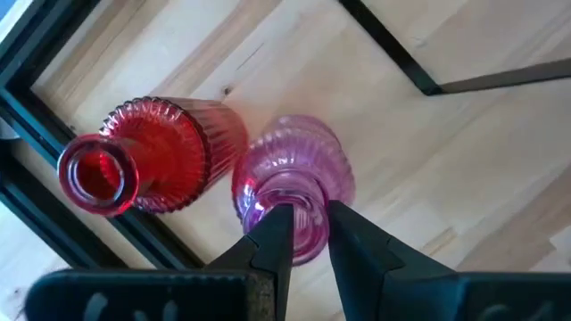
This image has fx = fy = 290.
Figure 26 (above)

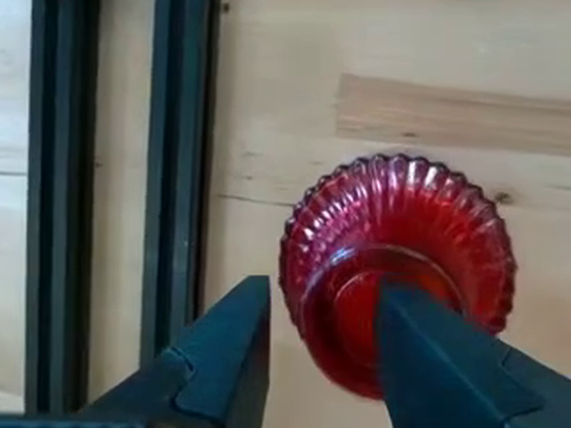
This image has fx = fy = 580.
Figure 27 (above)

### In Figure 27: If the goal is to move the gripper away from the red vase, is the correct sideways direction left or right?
Left

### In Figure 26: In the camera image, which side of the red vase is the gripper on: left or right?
Right

